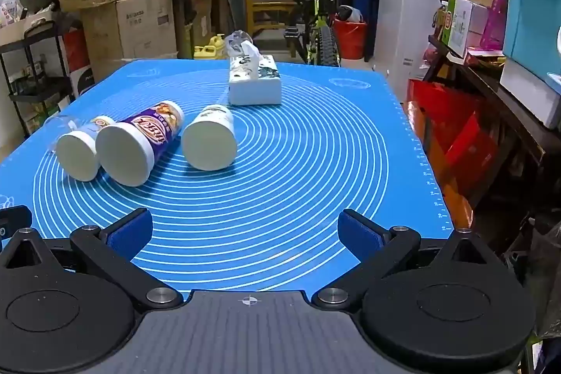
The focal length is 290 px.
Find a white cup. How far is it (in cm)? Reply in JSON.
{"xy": [210, 137], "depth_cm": 34.1}
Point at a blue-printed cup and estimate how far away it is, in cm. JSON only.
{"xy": [79, 149], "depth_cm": 32.3}
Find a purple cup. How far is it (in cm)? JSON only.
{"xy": [138, 143], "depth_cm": 30.3}
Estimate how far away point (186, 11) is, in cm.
145.0
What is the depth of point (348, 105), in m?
0.508
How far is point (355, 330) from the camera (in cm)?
4.3
